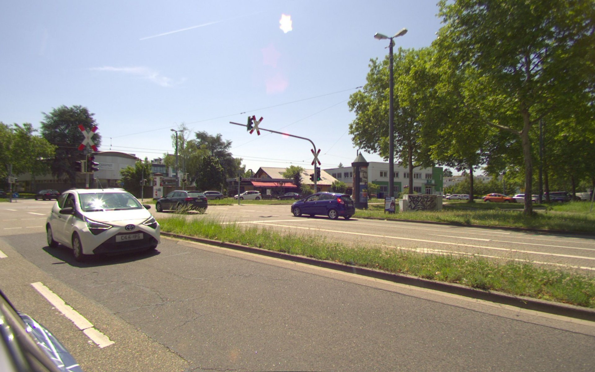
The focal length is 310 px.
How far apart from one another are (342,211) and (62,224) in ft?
40.0

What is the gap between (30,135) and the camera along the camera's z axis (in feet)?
170

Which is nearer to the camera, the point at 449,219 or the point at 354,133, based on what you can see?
the point at 449,219

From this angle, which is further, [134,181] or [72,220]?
[134,181]

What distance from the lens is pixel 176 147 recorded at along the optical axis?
48.2m

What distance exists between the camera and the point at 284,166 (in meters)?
79.3

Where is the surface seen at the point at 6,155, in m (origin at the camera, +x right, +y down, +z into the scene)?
(-52.64, -5.19, 56.77)

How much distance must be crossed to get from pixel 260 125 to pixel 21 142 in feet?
175

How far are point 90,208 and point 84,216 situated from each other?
424 mm

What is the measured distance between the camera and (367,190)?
30.0 metres

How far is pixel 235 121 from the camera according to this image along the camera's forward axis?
19880mm

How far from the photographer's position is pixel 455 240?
877 centimetres

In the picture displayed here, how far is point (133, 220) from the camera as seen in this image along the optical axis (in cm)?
759

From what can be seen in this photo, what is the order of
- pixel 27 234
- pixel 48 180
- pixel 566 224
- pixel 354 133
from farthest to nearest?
pixel 48 180, pixel 354 133, pixel 566 224, pixel 27 234

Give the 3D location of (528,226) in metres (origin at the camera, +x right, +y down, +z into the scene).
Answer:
(10.04, 1.71, 13.19)

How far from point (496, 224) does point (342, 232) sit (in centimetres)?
850

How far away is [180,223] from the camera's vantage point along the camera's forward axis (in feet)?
31.7

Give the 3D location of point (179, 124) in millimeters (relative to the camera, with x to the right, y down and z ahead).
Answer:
(-20993, -10858, 57387)

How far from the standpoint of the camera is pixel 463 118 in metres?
20.1

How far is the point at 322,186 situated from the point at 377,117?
4383 cm

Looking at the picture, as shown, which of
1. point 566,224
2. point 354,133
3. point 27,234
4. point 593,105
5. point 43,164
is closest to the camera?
point 27,234

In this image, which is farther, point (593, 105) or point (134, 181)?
point (134, 181)

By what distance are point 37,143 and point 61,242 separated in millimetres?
59275
